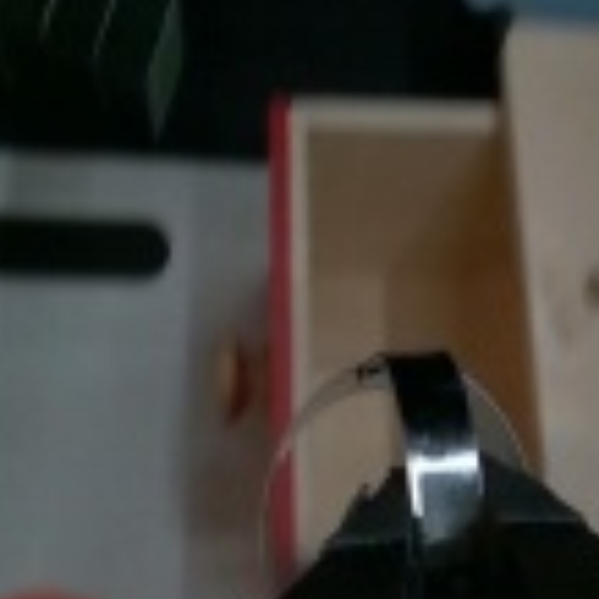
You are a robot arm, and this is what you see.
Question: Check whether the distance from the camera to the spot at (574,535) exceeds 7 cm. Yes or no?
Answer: yes

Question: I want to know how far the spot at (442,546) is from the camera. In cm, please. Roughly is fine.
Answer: About 12 cm from the camera.

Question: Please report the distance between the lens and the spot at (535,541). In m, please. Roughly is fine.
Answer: Looks like 0.10 m.

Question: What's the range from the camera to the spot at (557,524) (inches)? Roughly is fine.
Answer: Maybe 4 in.

